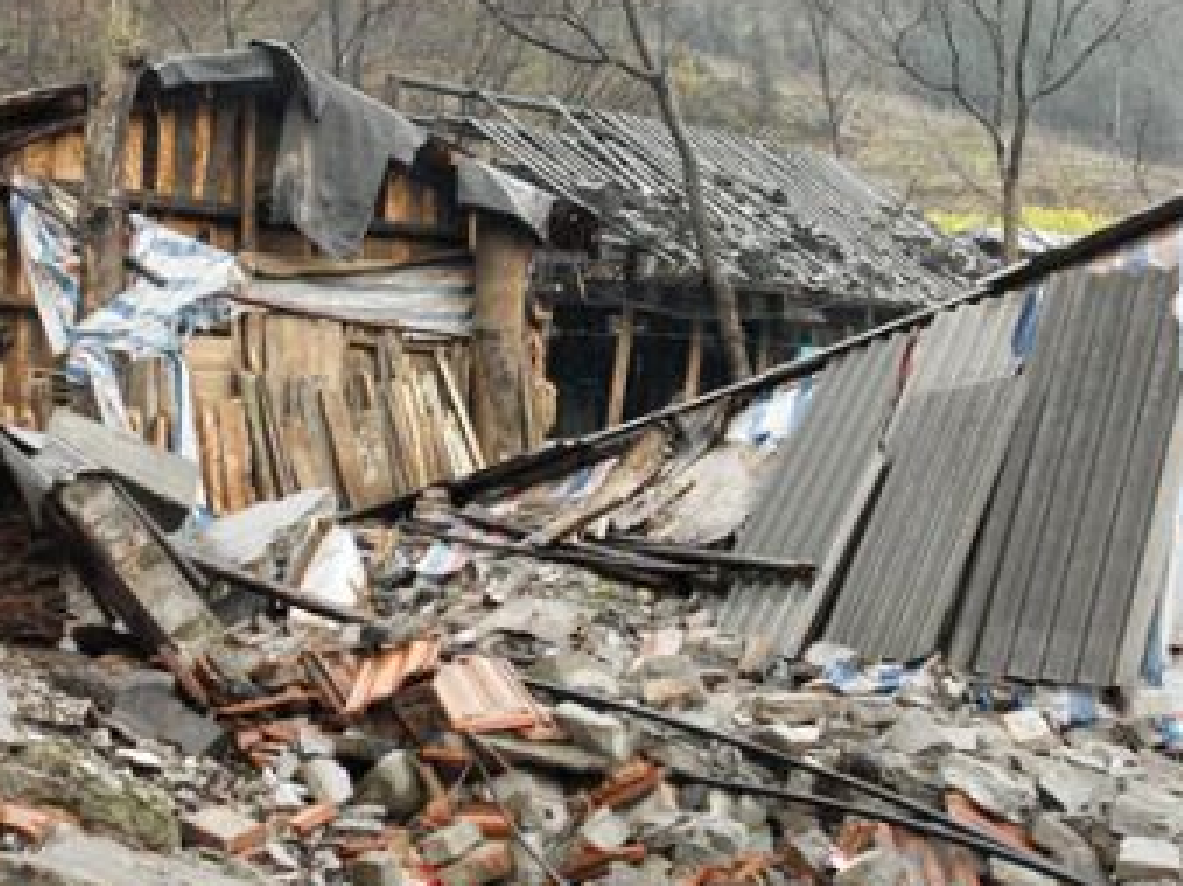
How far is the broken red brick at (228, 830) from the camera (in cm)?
426.2
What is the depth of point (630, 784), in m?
5.004
